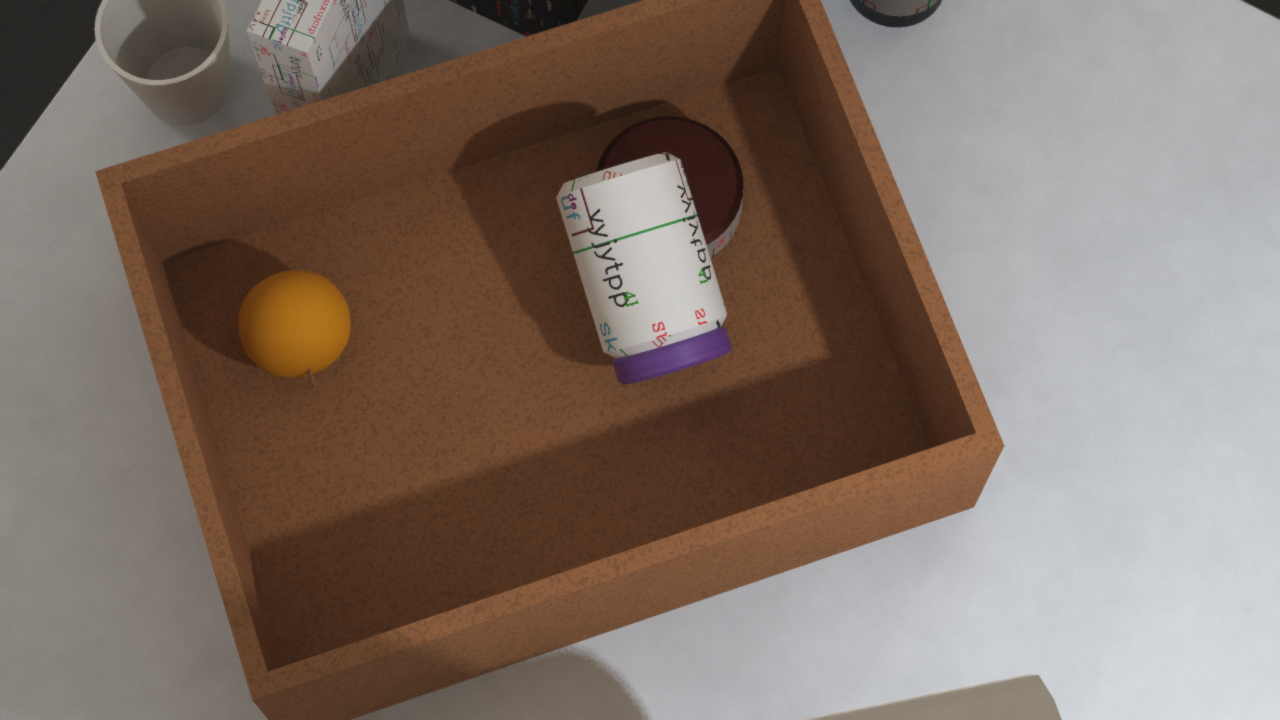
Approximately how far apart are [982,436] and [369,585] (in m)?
0.349

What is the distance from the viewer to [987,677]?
51.61 inches

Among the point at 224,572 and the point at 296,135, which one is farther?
the point at 296,135

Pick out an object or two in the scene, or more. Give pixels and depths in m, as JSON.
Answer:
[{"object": "box", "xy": [325, 47], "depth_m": 1.279}, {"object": "cup", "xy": [169, 53], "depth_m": 1.428}]

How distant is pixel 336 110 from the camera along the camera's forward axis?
4.228ft

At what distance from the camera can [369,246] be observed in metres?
1.389

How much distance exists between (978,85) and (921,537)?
0.280 meters

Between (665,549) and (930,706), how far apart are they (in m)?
0.566

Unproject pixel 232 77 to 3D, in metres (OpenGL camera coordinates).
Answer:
(-0.242, 0.168, -1.427)

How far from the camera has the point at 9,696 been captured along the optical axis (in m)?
1.308

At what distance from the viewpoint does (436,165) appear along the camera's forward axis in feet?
4.561

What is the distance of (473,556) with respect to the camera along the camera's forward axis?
1330 millimetres

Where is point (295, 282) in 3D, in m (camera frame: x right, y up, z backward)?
(-0.189, 0.043, -1.320)

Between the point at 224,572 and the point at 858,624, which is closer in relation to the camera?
the point at 224,572

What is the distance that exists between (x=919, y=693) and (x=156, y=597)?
1.386 feet

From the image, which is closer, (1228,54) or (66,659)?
(66,659)

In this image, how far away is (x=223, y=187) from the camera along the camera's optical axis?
1.322 meters

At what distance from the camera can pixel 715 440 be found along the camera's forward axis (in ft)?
4.433
